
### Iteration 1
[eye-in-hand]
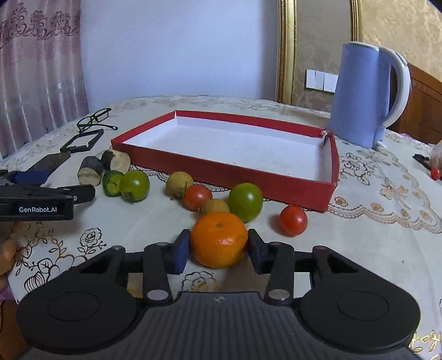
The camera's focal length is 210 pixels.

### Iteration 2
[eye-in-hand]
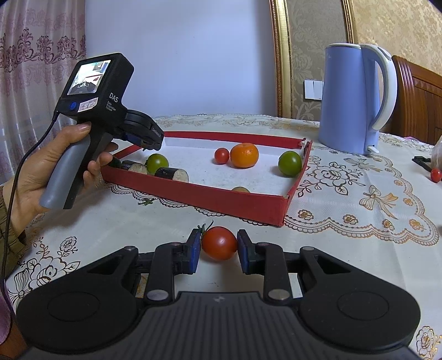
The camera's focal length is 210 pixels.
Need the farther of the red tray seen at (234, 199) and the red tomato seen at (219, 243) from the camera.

The red tray

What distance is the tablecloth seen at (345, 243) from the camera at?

6.4 inches

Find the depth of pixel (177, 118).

31.9 inches

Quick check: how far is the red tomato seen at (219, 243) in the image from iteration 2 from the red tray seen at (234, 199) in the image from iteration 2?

3.1 inches

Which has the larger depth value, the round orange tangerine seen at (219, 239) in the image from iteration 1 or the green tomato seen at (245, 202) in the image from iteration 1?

The green tomato

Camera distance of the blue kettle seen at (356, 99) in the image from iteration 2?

12.3 inches

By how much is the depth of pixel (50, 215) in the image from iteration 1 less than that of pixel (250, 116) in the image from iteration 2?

23.1 inches

